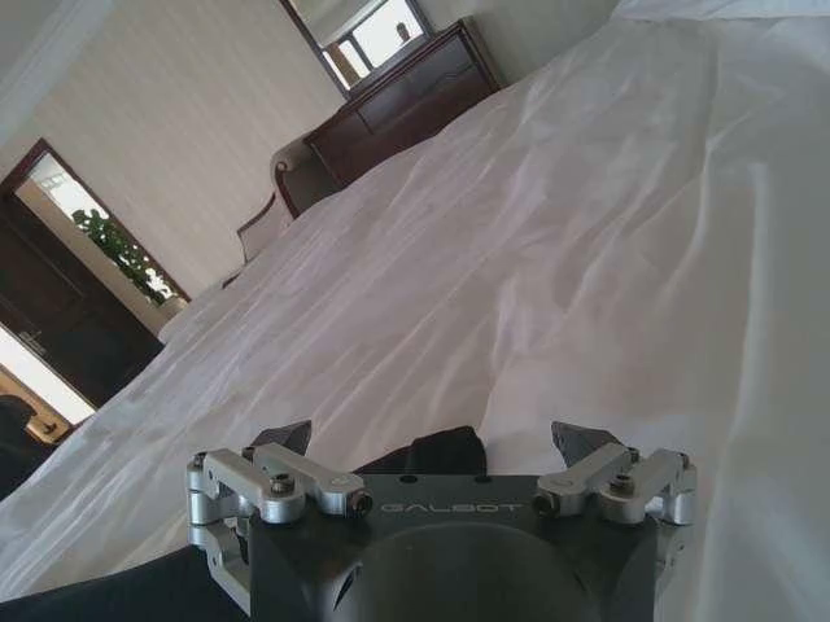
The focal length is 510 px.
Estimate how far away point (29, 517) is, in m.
0.658
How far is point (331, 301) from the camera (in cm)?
64.1
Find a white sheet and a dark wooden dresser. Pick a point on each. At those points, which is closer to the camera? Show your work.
White sheet: at (598, 255), depth: about 33.6 cm
Dark wooden dresser: at (445, 77), depth: about 277.7 cm
Depths: 33.6 < 277.7
Closer to the camera: white sheet
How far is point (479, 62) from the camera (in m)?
2.709
